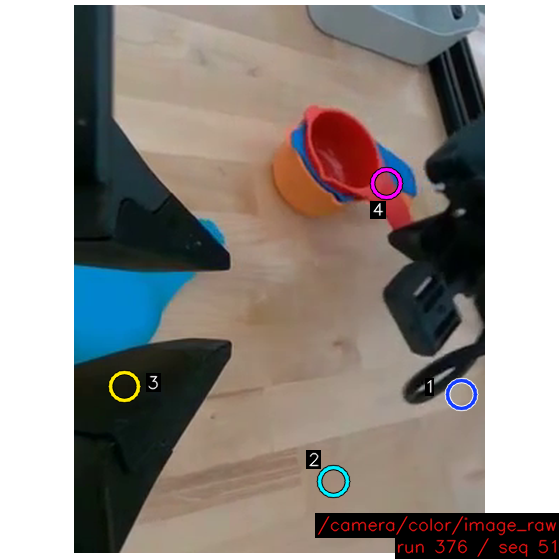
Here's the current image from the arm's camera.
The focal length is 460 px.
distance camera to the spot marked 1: 44.3 centimetres
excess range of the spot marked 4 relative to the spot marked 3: 30.4 centimetres
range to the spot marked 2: 35.2 centimetres
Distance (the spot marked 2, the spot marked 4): 24.1 centimetres
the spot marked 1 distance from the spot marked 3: 43.0 centimetres
